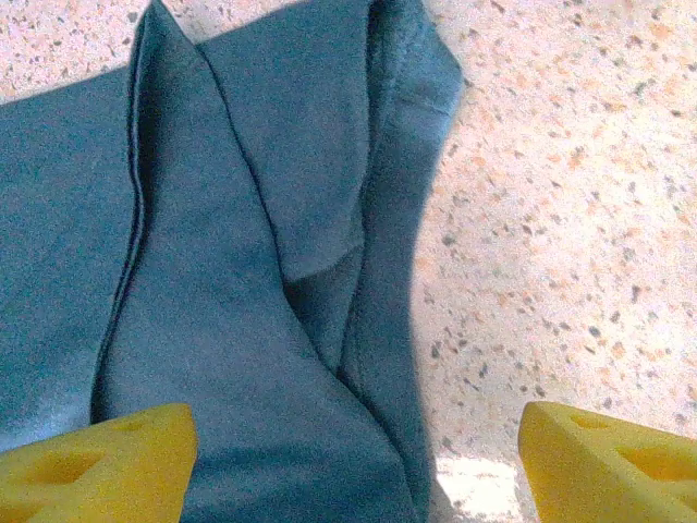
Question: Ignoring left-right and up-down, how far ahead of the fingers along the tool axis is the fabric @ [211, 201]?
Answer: 7.6 cm from the fingertips.

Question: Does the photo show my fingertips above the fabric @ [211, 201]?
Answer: No.

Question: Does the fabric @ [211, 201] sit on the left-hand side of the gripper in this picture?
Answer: yes

